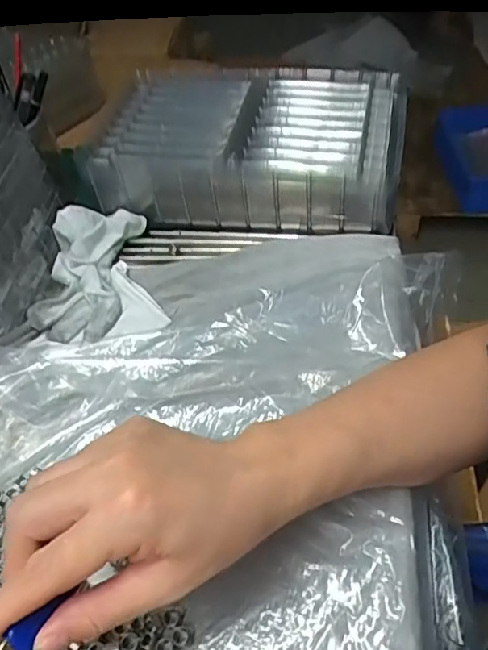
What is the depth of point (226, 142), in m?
0.525
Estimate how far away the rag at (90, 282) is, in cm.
46.6
